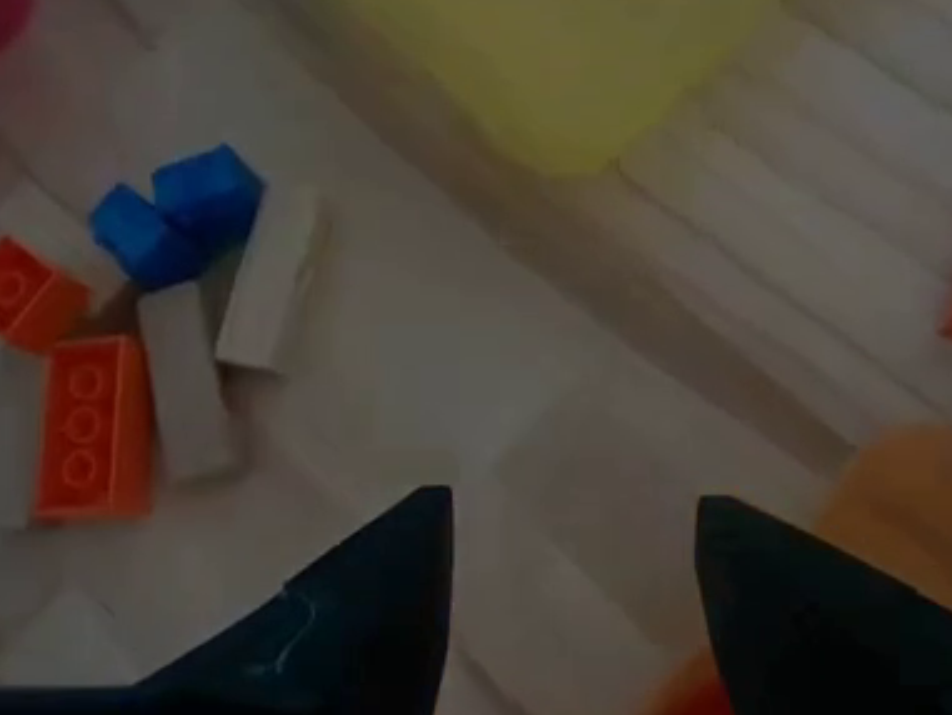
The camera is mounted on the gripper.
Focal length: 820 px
Sliding the camera sideways to centre the blue brick located at x=163, y=261, which way should it move, right or left?
Answer:
left
Would cropping away the right half of the photo leave the blue brick located at x=163, y=261 in it?
Answer:
yes
